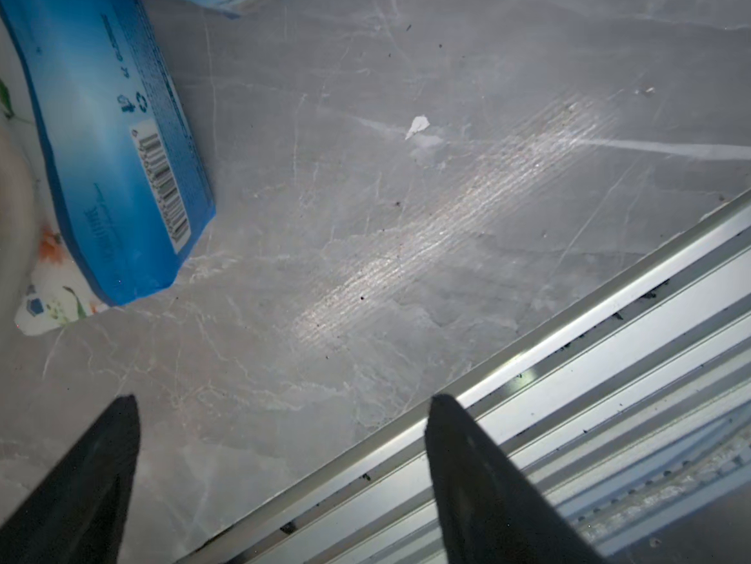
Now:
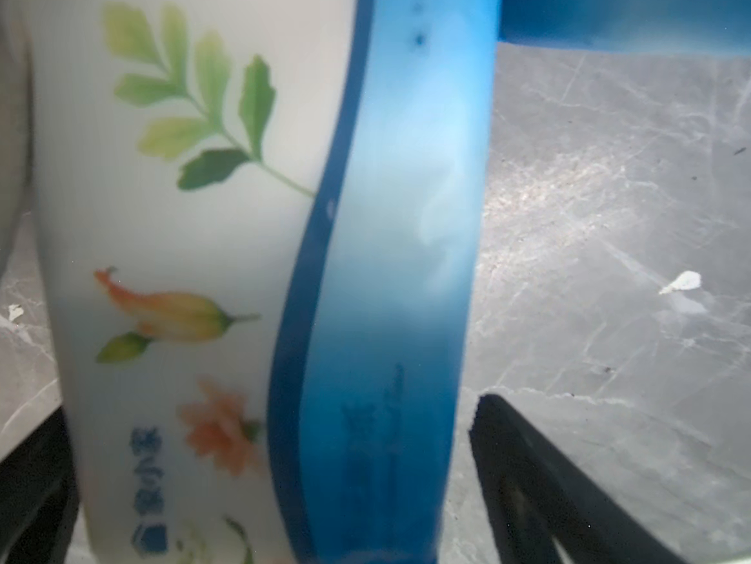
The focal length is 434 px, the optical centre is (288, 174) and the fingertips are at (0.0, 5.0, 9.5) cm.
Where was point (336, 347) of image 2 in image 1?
[70, 183]
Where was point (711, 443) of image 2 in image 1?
[494, 233]
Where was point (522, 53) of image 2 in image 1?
[250, 20]
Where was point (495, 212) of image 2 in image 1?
[278, 123]
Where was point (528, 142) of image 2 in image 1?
[278, 73]
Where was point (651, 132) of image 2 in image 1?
[348, 37]
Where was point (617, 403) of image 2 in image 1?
[415, 226]
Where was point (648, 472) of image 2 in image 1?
[462, 270]
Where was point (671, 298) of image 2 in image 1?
[415, 139]
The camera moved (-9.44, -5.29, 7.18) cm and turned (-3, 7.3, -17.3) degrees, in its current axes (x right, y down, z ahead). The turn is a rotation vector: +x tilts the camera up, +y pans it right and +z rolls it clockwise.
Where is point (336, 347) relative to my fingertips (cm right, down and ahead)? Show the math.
In image 1: (70, 183)
Lens distortion: small
Corrected for the turn = (70, 183) rotated by (3, -7.3, 17.3) degrees = (7, 81)
Shift in x = 7 - 336 = -329 px
Pixels from centre = 7 - 288 = -281 px
Depth = (focal length × move right - pixels from centre × move ahead) / shift = (434 × (-9.44) - (-281) × 7.18) / (-329) = (-4096.96 - (-2017.58)) / (-329) = -2079.38 / (-329) = 6.3 cm
Right of the camera = (x - centre x) × depth / focal length = (336 - 288) × 6.3 / 434 = 0.7 cm
Down from the camera = (y - centre y) × depth / focal length = (347 - 174) × 6.3 / 434 = 2.5 cm
Offset = (right, down, depth) - fingertips = (0.7, 2.5, 6.3) - (0.0, 5.0, 9.5) = (0.7, -2.5, -3.2) cm
Between the fingers? no
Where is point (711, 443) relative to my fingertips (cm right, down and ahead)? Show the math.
In image 1: (494, 233)
Lens distortion: small
Corrected for the turn = (494, 233) rotated by (3, -7.3, 17.3) degrees = (408, 255)
Shift in x = 408 - 711 = -303 px
Pixels from centre = 408 - 288 = 120 px
Depth = (focal length × move right - pixels from centre × move ahead) / shift = (434 × (-9.44) - 120 × 7.18) / (-303) = (-4096.96 - 861.6) / (-303) = -4958.56 / (-303) = 16.4 cm
Right of the camera ≈ 16.1 cm
Down from the camera ≈ 9.5 cm
Offset = (right, down, depth) - fingertips = (16.1, 9.5, 16.4) - (0.0, 5.0, 9.5) = (16.1, 4.5, 6.9) cm
Between the fingers? no
